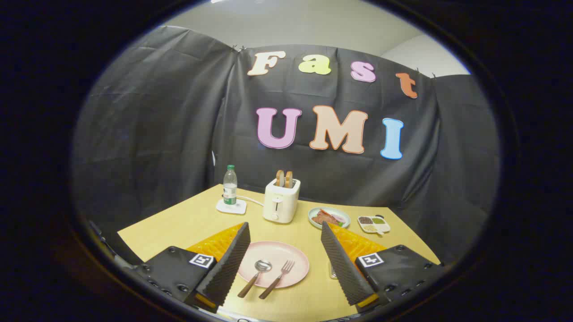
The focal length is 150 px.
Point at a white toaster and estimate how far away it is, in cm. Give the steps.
Position in the image: (281, 197)
Opposite edges: (264, 197), (297, 202)
Apparent size = √((297 − 264)² + (202 − 197)²) = 33 px
Real size ≈ 12.8 cm
Distance = focal length × real size ÷ apparent size = 150 × 12.8 ÷ 33 = 58.2 cm
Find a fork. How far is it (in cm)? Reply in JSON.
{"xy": [289, 264], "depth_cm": 33.0}
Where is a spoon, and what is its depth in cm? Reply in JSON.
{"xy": [263, 266], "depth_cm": 30.5}
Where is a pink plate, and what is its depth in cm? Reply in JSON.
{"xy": [275, 252], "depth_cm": 37.9}
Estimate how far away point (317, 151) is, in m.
0.92
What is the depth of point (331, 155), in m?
0.90
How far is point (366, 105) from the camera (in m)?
0.82
